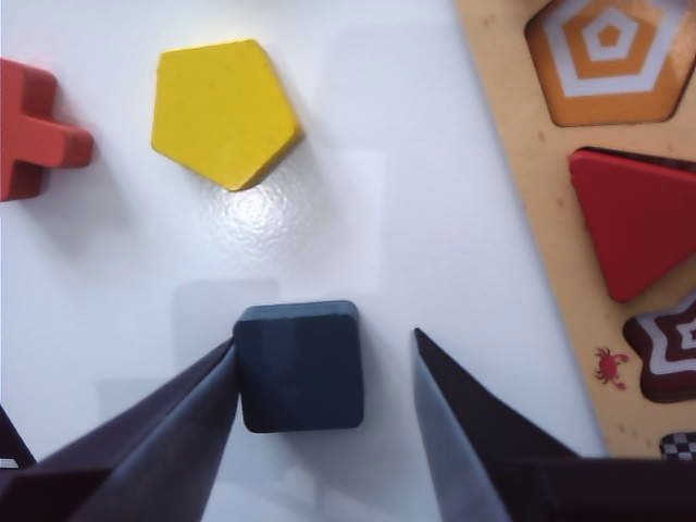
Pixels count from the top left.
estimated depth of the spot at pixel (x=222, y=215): 13.8 cm
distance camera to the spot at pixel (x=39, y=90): 12.5 cm
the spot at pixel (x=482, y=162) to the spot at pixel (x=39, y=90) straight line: 11.3 cm
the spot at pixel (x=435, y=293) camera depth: 13.3 cm
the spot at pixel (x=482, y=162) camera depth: 12.5 cm
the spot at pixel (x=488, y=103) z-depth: 12.2 cm
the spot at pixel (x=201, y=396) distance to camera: 10.8 cm
